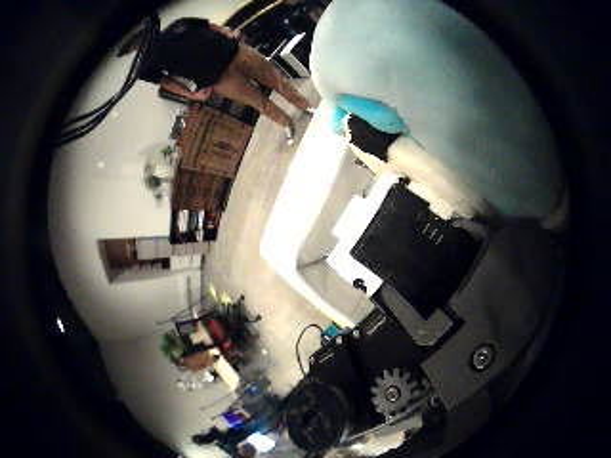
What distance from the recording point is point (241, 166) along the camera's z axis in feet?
6.11

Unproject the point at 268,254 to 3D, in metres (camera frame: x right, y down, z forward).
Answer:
(-0.117, 0.097, 0.463)

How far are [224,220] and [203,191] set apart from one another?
0.57 metres

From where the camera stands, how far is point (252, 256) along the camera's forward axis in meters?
1.71

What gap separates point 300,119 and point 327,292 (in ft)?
5.36

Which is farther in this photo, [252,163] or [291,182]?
[252,163]

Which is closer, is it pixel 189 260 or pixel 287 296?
pixel 287 296

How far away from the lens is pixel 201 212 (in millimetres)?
1896

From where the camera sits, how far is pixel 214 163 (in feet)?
5.19

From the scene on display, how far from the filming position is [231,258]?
200.4 cm

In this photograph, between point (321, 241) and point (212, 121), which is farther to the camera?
point (212, 121)

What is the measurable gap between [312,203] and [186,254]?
2.77 m

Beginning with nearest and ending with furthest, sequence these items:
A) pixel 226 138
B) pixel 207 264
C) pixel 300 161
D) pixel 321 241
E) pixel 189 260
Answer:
pixel 321 241, pixel 300 161, pixel 226 138, pixel 189 260, pixel 207 264

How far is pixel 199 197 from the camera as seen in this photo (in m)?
1.72

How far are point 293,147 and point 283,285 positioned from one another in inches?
56.38

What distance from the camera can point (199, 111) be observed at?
3.670ft

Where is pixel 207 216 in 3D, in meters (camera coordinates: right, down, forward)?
(-1.579, -0.143, 2.082)

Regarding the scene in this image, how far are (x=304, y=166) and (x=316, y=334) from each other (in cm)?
155.4

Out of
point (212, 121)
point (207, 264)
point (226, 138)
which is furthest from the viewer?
point (207, 264)

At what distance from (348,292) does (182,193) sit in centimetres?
216.2

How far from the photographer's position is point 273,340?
5.170 ft

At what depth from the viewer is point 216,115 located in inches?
51.06

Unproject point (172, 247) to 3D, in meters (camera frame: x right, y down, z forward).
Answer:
(-2.151, 0.359, 1.823)
